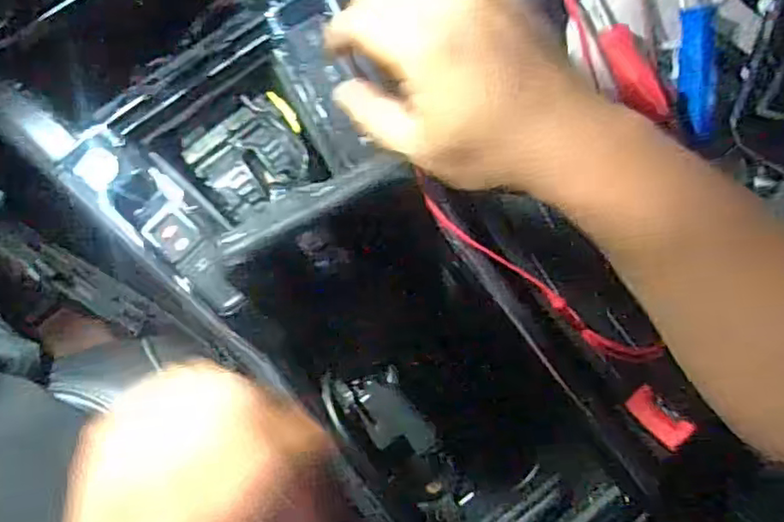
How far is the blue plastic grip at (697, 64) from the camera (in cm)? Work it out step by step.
Endpoints: (697, 5), (697, 137)
Real size ≈ 9.7 cm
Apparent size = 137 - 5 = 132 px
Focal length ≈ 630 px
Depth = focal length · real size / apparent size = 630 · 9.7 / 132 = 46.3 cm
